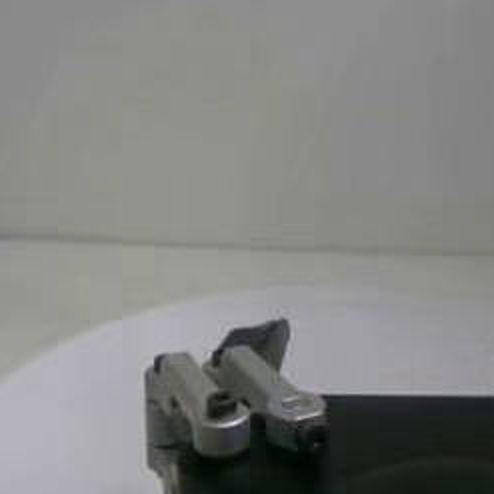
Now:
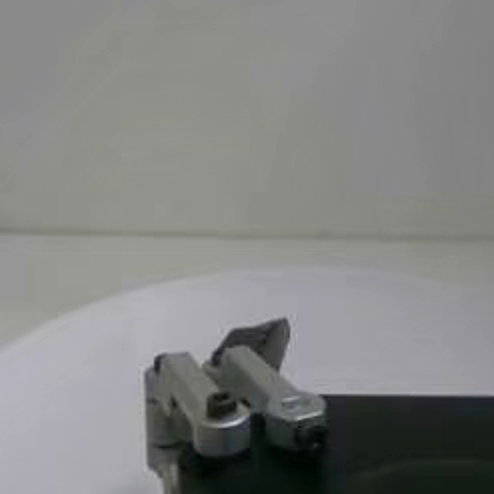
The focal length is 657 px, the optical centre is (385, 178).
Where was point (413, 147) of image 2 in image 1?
[424, 162]
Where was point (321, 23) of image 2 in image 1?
[334, 34]
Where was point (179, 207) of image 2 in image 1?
[185, 217]
